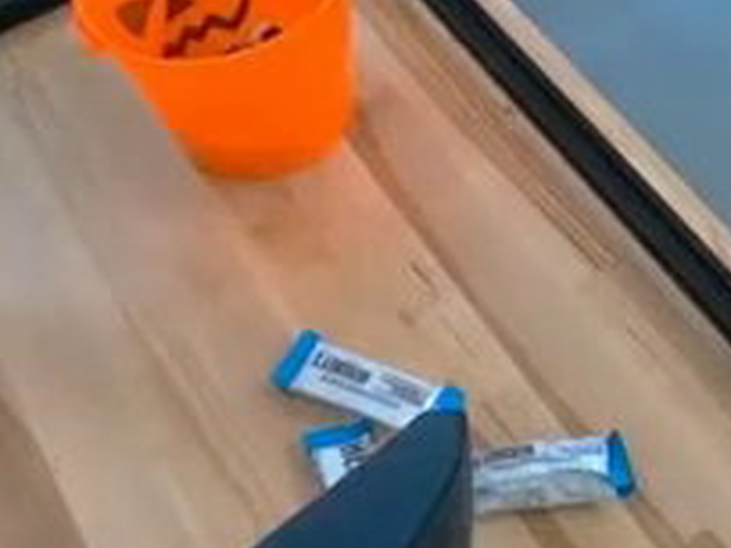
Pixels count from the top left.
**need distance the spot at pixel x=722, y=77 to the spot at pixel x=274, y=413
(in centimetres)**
139.0

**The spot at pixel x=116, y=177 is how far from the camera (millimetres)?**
706

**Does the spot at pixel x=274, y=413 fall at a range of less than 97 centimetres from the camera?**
Yep.

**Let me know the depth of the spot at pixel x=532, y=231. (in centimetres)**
63.7

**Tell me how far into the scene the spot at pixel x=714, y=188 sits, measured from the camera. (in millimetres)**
1677

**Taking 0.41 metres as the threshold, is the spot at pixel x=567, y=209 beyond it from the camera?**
Yep.

